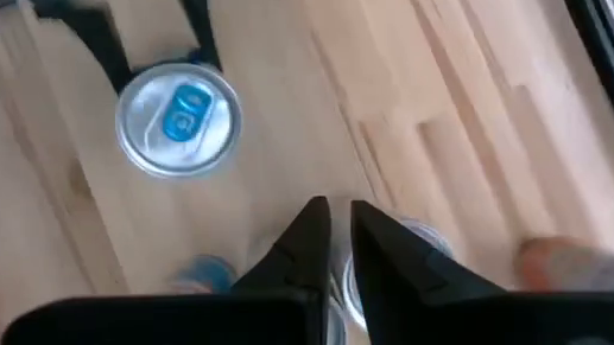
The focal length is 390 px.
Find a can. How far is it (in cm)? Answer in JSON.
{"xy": [179, 109], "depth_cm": 16.0}
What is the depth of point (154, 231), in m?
0.288
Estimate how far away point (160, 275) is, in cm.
28.7
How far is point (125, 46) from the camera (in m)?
0.292
